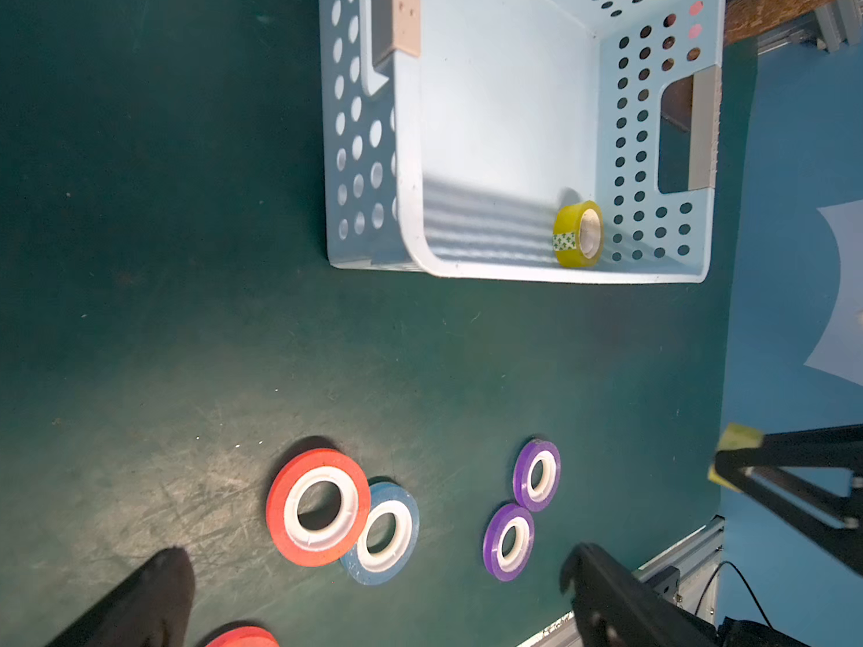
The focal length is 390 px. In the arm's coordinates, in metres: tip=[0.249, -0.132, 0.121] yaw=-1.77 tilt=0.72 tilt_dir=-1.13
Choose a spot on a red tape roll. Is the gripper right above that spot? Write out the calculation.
Red tape roll: at (311, 549)
Going straight down, the gripper lands at: (250, 423)
Gap right in the image ≈ 0.026 m
Gap up in the image ≈ -0.064 m
Image right, in the arm's axes = (cos(yaw), sin(yaw)) = (cos(-1.77), sin(-1.77)) = (-0.198, -0.980)
Image up, in the arm's axes = (-sin(yaw), cos(yaw)) = (0.980, -0.198)
Move = gap right * image right + gap up * image up = 0.026 * (-0.198, -0.980) + (-0.064) * (0.980, -0.198) = (-0.068, -0.013) m
New position = tip + move = (0.249, -0.132) + (-0.068, -0.013) = (0.181, -0.145) m
Length of the move = sqrt((-0.068)^2 + (-0.013)^2) = 0.069 m
Lined up (within 0.02 m)? 0.069 >= 0.02, so no
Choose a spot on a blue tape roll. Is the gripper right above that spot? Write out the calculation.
Blue tape roll: at (373, 568)
Going straight down, the gripper lands at: (250, 423)
Gap right in the image ≈ 0.067 m
Gap up in the image ≈ -0.093 m
Image right, in the arm's axes = (cos(yaw), sin(yaw)) = (cos(-1.77), sin(-1.77)) = (-0.198, -0.980)
Image up, in the arm's axes = (-sin(yaw), cos(yaw)) = (0.980, -0.198)
Move = gap right * image right + gap up * image up = 0.067 * (-0.198, -0.980) + (-0.093) * (0.980, -0.198) = (-0.104, -0.047) m
New position = tip + move = (0.249, -0.132) + (-0.104, -0.047) = (0.145, -0.179) m
Length of the move = sqrt((-0.104)^2 + (-0.047)^2) = 0.114 m
Lined up (within 0.02 m)? 0.114 >= 0.02, so no
